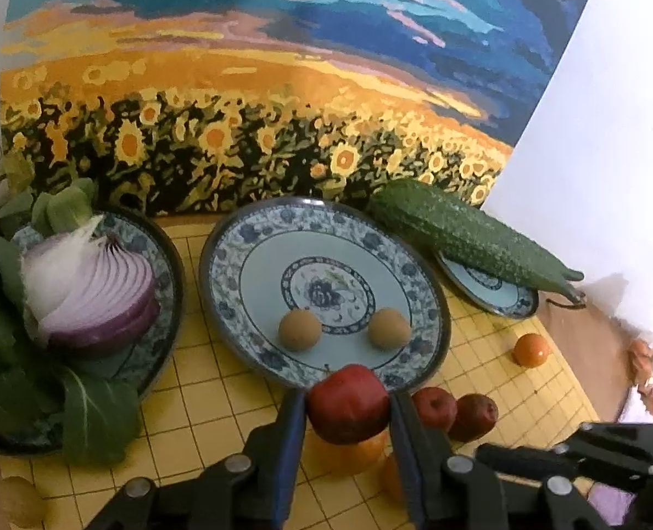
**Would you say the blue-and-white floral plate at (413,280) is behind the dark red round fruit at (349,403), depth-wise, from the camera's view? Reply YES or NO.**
YES.

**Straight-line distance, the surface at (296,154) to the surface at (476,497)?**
Roughly 252 mm.

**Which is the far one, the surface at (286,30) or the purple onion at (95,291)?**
The surface at (286,30).

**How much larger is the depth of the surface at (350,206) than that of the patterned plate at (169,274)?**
Roughly 133 mm.

